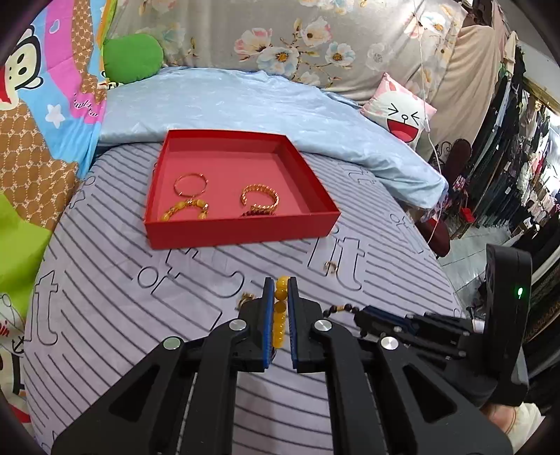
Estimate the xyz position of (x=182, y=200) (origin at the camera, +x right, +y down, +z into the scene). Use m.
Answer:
(-0.141, -0.040, 0.289)

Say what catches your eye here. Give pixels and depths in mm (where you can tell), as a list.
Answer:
- yellow-stone bracelet (185,212)
- red tray (242,231): 245 mm
- cartoon pillow (403,116): 903 mm
- thin gold bangle (190,184)
- light blue quilt (227,101): 552 mm
- gold cuff (259,200): 331 mm

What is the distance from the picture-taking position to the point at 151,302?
0.18 m

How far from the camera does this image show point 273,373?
0.17 meters

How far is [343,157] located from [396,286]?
0.36m

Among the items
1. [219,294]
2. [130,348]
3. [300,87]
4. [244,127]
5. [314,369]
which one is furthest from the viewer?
[300,87]

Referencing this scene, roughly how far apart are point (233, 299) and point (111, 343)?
143 mm

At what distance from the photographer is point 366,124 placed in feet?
2.86

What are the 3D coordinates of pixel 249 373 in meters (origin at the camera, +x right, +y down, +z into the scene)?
(-0.029, 0.136, 0.166)

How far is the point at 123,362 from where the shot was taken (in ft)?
0.43

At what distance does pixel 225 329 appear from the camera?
7.0 centimetres

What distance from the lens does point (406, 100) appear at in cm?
88.1

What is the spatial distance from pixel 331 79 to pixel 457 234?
2435mm

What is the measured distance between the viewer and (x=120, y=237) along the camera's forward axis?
0.714 ft

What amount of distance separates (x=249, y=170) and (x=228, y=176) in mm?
45

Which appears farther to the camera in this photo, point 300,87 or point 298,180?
point 300,87

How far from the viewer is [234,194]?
325 mm

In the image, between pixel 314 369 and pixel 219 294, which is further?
pixel 219 294
